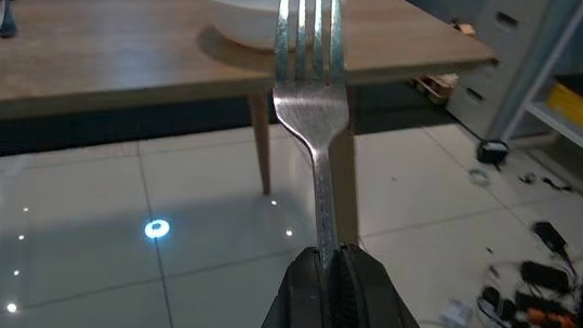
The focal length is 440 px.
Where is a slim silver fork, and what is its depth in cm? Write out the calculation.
Position in the image: (310, 101)
Opposite edges: (281, 123), (347, 118)
Size in pixels = √((347 - 281)² + (123 - 118)²) = 66 px
Real size ≈ 1.9 cm
Depth = focal length · real size / size in pixels = 440 · 1.9 / 66 = 12.7 cm
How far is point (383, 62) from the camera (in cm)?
40.1
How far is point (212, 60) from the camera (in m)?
0.379
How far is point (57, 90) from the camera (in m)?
0.322
